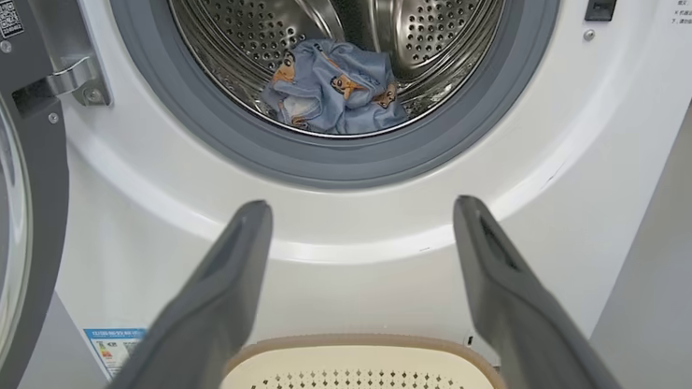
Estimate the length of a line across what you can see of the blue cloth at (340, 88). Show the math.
Real size ≈ 14.2 cm
Endpoints: (271, 79), (395, 96)
Size in pixels = √((395 - 271)² + (96 - 79)²) = 125 px
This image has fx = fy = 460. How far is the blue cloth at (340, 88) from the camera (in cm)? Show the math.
Distance = focal length · real size / size in pixels = 460 · 14.2 / 125 = 52.3 cm
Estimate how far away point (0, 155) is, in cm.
19.5
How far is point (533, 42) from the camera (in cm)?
36.5
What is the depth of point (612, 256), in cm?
47.4
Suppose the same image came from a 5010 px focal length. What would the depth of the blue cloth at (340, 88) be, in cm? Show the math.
Distance = focal length · real size / size in pixels = 5010 · 14.2 / 125 = 569.1 cm
